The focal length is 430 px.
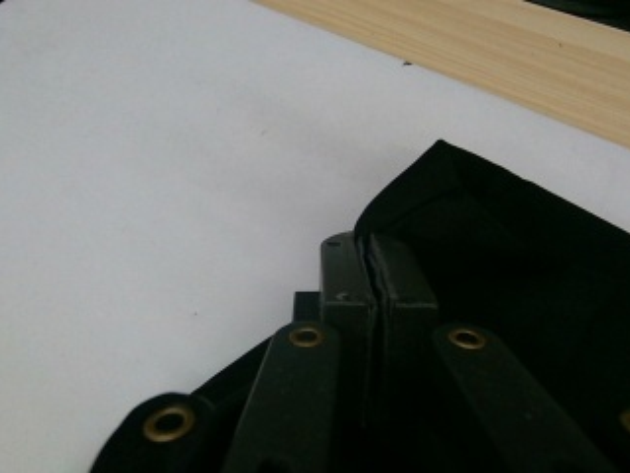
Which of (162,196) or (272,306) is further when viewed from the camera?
(162,196)

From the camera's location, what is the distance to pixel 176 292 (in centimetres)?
13.3

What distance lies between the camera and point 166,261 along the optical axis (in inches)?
5.46

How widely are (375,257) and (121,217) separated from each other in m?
0.098

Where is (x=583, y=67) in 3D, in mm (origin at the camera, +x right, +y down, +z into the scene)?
(124, -78, 195)

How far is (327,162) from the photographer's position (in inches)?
6.02

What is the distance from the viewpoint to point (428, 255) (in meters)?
0.100

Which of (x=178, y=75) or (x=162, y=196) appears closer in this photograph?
(x=162, y=196)

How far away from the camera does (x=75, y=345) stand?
0.127 metres

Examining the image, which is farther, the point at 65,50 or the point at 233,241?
the point at 65,50

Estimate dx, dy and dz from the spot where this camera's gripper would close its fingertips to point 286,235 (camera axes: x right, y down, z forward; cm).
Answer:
(-1.9, -0.7, 2.7)

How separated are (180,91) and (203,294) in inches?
3.71

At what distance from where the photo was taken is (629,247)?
102mm

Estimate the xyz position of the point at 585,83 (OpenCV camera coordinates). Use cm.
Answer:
(12.2, -6.9, 19.0)

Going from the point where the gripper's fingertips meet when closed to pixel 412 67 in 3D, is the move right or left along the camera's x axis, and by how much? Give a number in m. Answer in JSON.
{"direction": "right", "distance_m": 0.030}

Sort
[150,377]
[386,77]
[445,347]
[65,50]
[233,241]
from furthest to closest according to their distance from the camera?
[65,50], [386,77], [233,241], [150,377], [445,347]

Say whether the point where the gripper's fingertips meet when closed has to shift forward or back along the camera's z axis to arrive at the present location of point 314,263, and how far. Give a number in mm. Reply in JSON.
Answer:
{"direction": "forward", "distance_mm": 21}

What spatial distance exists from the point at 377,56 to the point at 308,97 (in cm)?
3.6

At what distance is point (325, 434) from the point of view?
0.050 m

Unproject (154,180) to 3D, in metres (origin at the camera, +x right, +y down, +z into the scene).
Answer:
(-0.058, -0.020, 0.156)

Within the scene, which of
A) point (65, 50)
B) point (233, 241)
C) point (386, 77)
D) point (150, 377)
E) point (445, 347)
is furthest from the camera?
point (65, 50)

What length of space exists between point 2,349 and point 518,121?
7.33 inches

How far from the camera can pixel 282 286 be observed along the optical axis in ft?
0.426

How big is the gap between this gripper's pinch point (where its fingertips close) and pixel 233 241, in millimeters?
46

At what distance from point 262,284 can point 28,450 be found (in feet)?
0.247

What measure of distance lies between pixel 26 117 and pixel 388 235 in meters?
0.167

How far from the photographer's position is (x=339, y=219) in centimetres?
14.0
